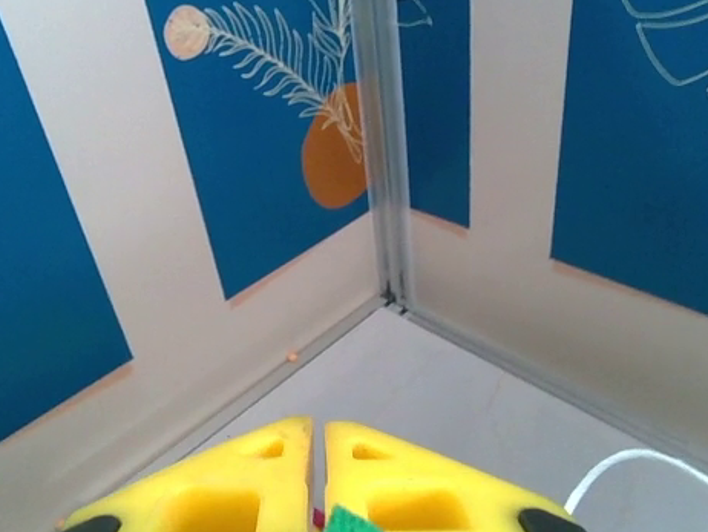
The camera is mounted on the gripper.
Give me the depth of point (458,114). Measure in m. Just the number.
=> 0.712
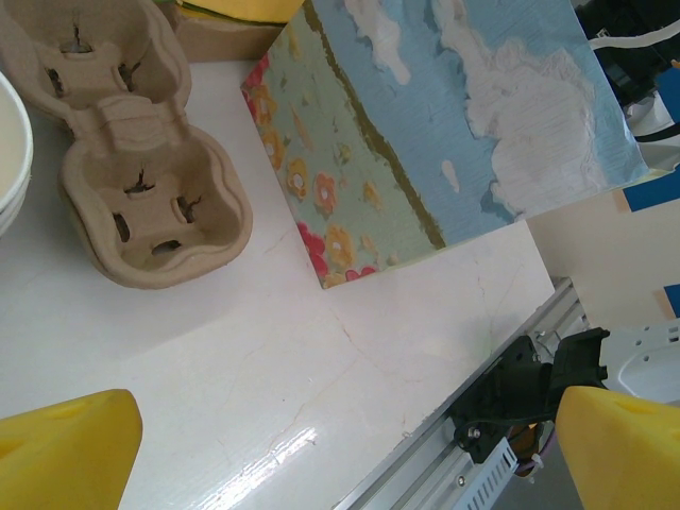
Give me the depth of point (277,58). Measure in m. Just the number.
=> 0.339
